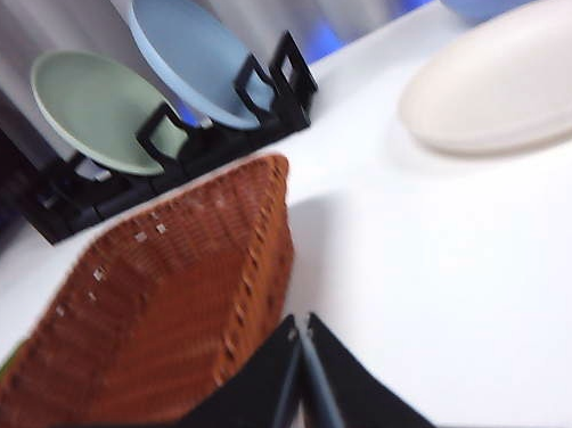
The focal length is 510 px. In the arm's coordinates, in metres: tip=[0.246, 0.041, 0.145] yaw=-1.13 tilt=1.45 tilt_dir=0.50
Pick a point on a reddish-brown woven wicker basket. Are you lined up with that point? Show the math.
Reddish-brown woven wicker basket: pixel (172, 298)
Where the gripper would land if it went straight down: below the picture
Error right in the picture: about -0.163 m
Error up in the picture: about 0.231 m
Picture right, in the arm's axes = (cos(yaw), sin(yaw)) = (cos(-1.13), sin(-1.13)) = (0.427, -0.904)
Picture up, in the arm's axes = (-sin(yaw), cos(yaw)) = (0.904, 0.427)
Move = error right * picture right + error up * picture up = -0.163 * (0.427, -0.904) + 0.231 * (0.904, 0.427) = (0.139, 0.246) m
New position = tip + move = (0.246, 0.041) + (0.139, 0.246) = (0.385, 0.287) m
Length of the move = sqrt(0.139^2 + 0.246^2) = 0.283 m
Lined up (within 0.02 m)? 0.283 >= 0.02, so no
